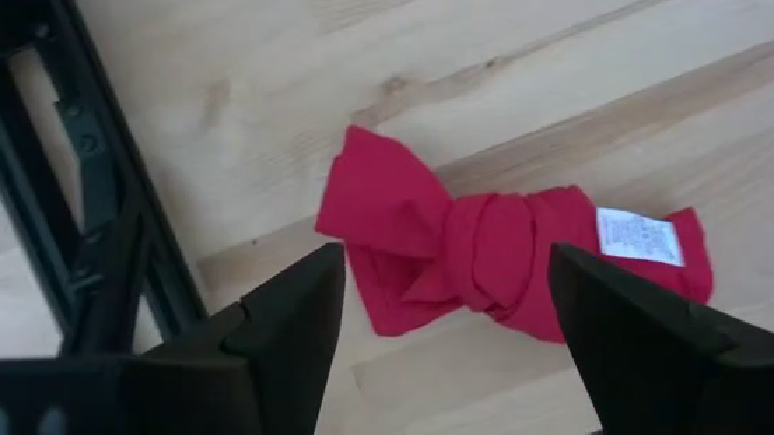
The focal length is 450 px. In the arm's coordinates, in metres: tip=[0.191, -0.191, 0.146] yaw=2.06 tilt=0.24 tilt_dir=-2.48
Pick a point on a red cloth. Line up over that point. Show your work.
Red cloth: pixel (444, 253)
Where the gripper would land: (440, 199)
Gap right in the picture ≈ 0.002 m
Gap up in the picture ≈ -0.027 m
Picture right, in the arm's axes = (cos(yaw), sin(yaw)) = (cos(2.06), sin(2.06)) = (-0.470, 0.883)
Picture up, in the arm's axes = (-sin(yaw), cos(yaw)) = (-0.883, -0.470)
Move = gap right × picture right + gap up × picture up = 0.002 × (-0.470, 0.883) + (-0.027) × (-0.883, -0.470) = (0.023, 0.014) m
Goal = tip + move = (0.191, -0.191) + (0.023, 0.014) = (0.214, -0.177) m
Length of the move = √(0.023² + 0.014²) = 0.027 m
Lined up already (within 0.02 m)? 0.027 ≥ 0.02, so no
